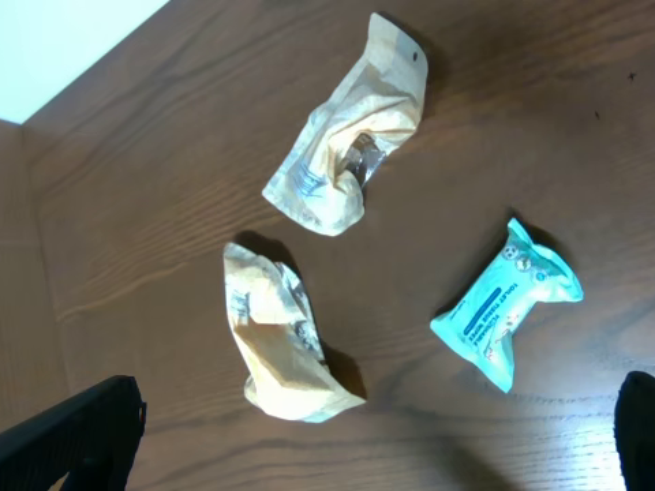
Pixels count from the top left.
Along the camera's viewing axis, the spot at (493, 157) is 39.7 cm out.
From the spot at (386, 412) to the spot at (296, 176) it is 25.5 cm.
The estimated depth of the spot at (542, 101) from the camera is 37.7 cm.
From where the picture was taken, the spot at (319, 306) is about 48.0 cm away.
The distance from the spot at (319, 306) to the spot at (150, 356) is 27.3 cm.
In the real scene, the spot at (542, 101) and the spot at (545, 379) are separated by 24.2 cm, point to point.
